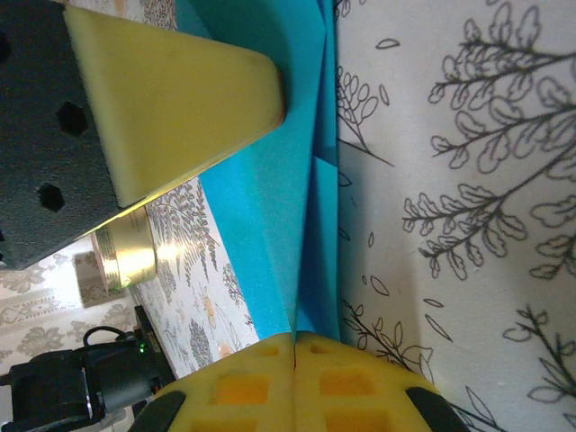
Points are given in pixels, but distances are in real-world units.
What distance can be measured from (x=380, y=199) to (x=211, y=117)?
0.122 ft

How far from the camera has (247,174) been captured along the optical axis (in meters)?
0.110

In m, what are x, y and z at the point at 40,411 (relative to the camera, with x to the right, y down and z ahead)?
(-0.238, 0.186, 0.330)

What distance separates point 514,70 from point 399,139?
0.020m

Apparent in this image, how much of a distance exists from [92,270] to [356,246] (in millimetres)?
710

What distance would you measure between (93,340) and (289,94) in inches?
25.82

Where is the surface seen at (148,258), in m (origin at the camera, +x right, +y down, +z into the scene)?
(-0.121, 0.036, 0.297)

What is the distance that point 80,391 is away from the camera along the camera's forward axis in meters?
0.361

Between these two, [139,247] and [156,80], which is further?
[139,247]

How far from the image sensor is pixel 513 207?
4.7 centimetres

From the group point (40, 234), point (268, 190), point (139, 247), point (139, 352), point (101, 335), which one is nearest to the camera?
point (40, 234)

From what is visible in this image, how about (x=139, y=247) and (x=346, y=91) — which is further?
(x=139, y=247)

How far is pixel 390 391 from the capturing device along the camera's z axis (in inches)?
2.43

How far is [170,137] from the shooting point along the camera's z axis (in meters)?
0.068

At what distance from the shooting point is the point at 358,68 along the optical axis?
65mm

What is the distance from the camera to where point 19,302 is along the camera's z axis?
60.9cm

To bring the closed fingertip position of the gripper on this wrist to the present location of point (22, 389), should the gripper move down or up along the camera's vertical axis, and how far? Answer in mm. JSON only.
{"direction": "down", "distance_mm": 132}

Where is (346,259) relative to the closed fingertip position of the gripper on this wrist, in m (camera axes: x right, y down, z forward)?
(0.011, -0.026, -0.014)

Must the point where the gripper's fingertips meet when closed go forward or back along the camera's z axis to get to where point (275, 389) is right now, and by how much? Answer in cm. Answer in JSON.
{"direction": "back", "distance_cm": 3.0}

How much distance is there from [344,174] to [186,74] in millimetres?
37

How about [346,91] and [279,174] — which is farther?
[279,174]

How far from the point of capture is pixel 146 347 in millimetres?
416

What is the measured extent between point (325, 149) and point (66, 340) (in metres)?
0.779

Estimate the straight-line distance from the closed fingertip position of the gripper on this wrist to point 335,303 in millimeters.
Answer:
21

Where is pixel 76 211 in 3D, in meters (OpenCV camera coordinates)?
(-0.043, -0.001, 0.070)

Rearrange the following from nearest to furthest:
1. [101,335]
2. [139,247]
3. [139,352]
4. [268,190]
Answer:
[268,190] → [139,247] → [139,352] → [101,335]

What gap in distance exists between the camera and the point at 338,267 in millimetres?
82
